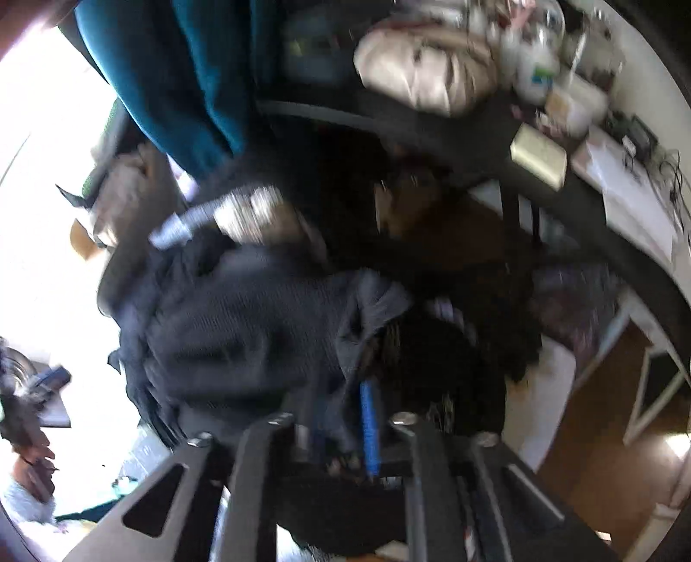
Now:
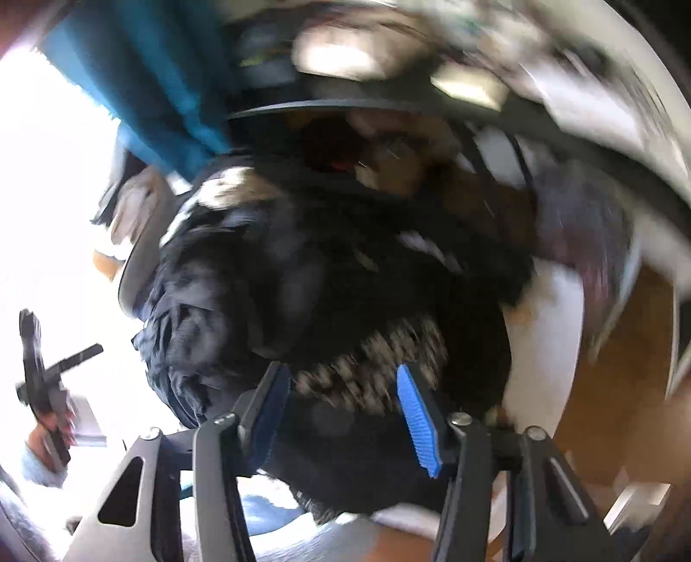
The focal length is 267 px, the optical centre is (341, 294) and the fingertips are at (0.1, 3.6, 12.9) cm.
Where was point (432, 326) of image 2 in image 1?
[451, 406]
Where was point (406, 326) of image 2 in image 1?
[434, 410]
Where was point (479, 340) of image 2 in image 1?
[483, 414]
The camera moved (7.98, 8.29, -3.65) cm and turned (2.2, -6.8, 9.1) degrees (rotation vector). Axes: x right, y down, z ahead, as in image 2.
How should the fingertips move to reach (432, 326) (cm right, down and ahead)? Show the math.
In image 1: (451, 406)
Lens distortion: too large to triangulate
Depth by eye ~ 29.2 cm
Right of the camera ~ 10.4 cm
Down from the camera ~ 3.6 cm
Offset = (right, down, depth) - fingertips = (10.4, 3.6, 29.2) - (0.1, 3.6, 12.9) = (10.3, 0.0, 16.3) cm
Between the fingers? no
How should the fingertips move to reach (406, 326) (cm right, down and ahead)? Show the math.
In image 1: (434, 410)
Lens distortion: too large to triangulate
Depth by eye ~ 27.7 cm
Right of the camera ~ 6.9 cm
Down from the camera ~ 3.3 cm
Offset = (right, down, depth) - fingertips = (6.9, 3.3, 27.7) - (0.1, 3.6, 12.9) = (6.8, -0.3, 14.8) cm
Between the fingers? no
